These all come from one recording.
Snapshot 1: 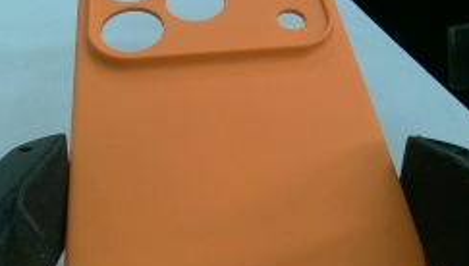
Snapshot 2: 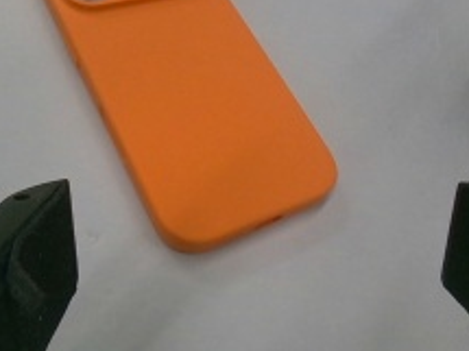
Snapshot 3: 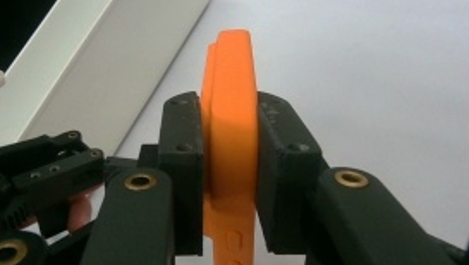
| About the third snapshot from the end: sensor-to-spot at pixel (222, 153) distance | 89mm. |
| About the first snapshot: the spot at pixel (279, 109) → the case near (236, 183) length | 21mm. |
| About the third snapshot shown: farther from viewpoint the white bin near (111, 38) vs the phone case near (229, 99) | The white bin. |
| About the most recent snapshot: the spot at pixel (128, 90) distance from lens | 342mm. |
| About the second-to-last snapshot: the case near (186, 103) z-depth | 183mm. |
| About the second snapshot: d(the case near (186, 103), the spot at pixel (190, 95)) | 5mm. |
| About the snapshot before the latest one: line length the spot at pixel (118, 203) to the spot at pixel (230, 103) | 59mm. |
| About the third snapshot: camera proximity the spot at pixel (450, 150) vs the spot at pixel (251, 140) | The spot at pixel (251, 140). |
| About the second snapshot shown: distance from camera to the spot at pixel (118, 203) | 167mm. |
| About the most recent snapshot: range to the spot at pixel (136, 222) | 60mm. |
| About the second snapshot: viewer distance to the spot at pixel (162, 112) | 179mm. |
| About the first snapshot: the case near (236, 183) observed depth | 86mm. |
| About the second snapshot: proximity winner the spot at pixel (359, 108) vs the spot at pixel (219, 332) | The spot at pixel (219, 332). |
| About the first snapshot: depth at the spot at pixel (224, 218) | 83mm. |
